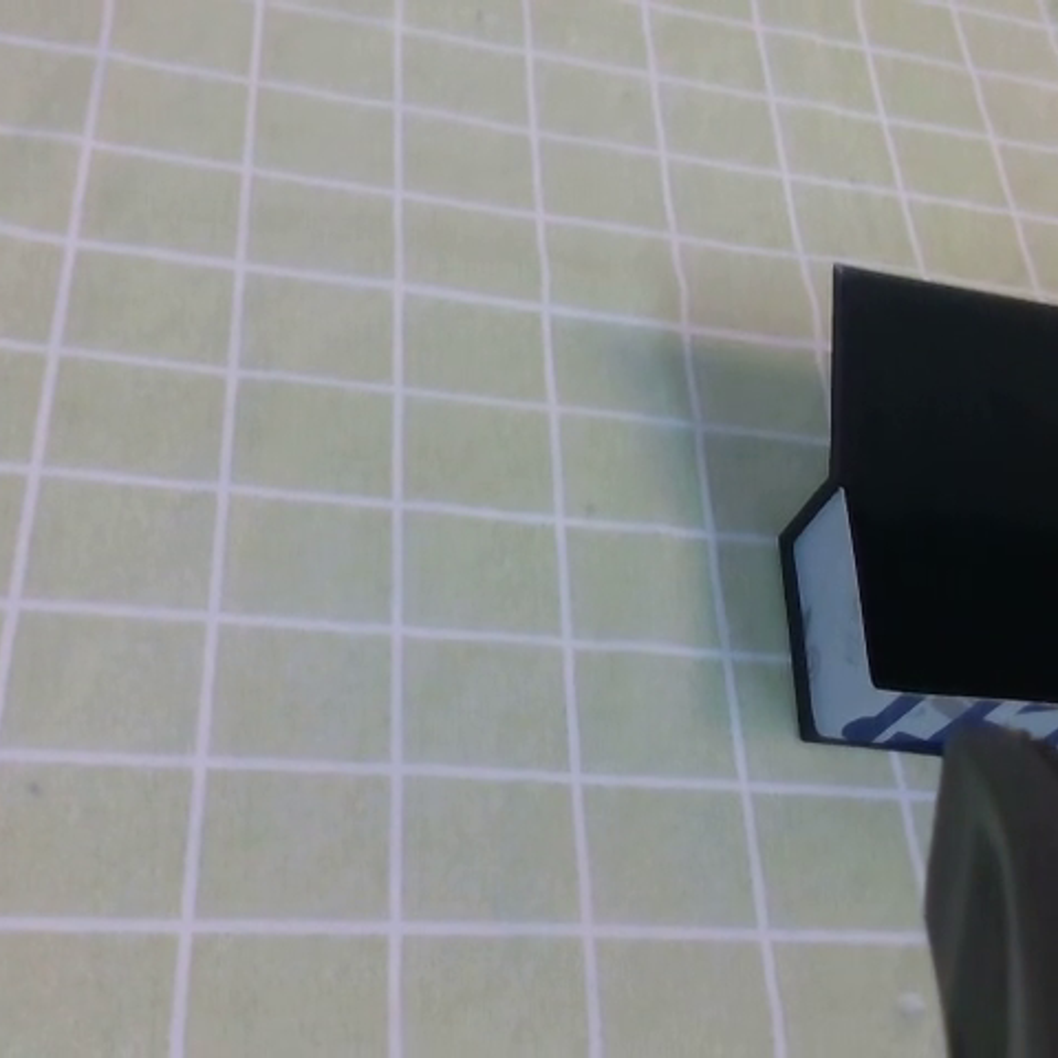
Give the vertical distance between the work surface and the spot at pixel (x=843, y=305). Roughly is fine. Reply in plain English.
It's 6 centimeters up.
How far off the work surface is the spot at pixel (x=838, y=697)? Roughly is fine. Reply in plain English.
It's 2 centimeters up.
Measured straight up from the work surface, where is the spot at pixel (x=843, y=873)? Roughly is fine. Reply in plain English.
It's 0 centimeters up.
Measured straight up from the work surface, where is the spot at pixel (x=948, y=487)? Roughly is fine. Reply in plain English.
It's 5 centimeters up.
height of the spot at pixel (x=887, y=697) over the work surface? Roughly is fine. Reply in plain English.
Its height is 3 centimeters.
